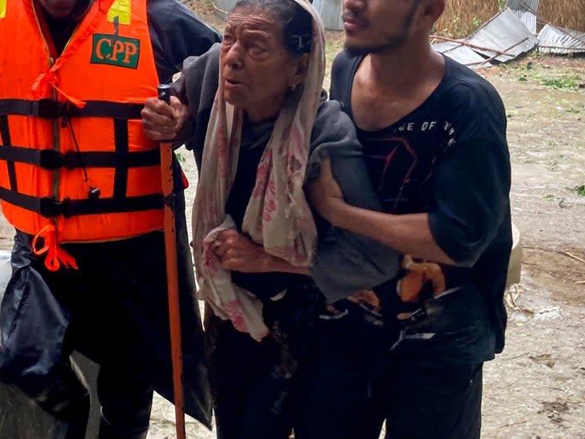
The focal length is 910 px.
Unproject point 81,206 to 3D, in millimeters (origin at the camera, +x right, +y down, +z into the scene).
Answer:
(-609, -36, 2588)

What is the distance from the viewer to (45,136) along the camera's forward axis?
2.57 meters

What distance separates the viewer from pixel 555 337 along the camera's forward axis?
598cm

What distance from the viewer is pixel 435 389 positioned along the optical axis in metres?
2.33

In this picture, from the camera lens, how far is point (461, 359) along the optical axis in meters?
2.31

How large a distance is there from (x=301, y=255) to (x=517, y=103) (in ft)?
39.7

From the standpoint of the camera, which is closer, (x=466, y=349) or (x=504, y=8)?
(x=466, y=349)

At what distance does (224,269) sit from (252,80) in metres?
0.50

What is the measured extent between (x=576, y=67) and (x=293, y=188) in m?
15.7

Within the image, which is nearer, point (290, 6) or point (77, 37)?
point (290, 6)

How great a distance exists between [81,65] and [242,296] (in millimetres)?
822

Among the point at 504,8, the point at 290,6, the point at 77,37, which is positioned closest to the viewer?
the point at 290,6

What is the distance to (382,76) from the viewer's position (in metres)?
2.33

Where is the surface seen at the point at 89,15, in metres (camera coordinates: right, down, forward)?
(-0.59, -0.59, 2.59)

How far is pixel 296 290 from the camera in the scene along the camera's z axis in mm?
2406

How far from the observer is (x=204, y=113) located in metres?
2.42

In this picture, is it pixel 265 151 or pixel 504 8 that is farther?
pixel 504 8

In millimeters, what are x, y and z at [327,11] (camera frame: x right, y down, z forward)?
(765, -4590, 19960)

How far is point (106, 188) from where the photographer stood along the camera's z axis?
2.61 meters

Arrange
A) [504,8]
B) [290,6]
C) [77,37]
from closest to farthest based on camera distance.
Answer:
[290,6] < [77,37] < [504,8]

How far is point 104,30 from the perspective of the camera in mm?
2587

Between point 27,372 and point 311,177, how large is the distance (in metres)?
1.02

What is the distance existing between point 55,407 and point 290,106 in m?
1.20
